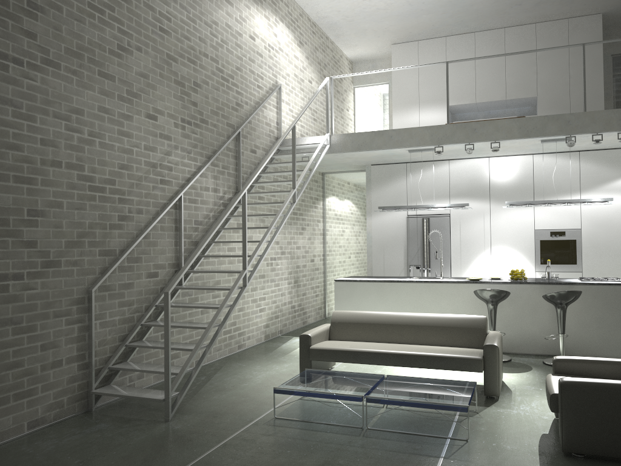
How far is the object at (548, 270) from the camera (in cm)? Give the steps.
Edge pixels: (547, 259), (548, 279)
True size ≈ 29.6 cm
Size in the image = √((548 - 547)² + (279 - 259)²) = 20 px
Focal length ≈ 540 px
Distance = focal length · true size / size in the image = 540 · 29.6 / 20 = 799.2 cm
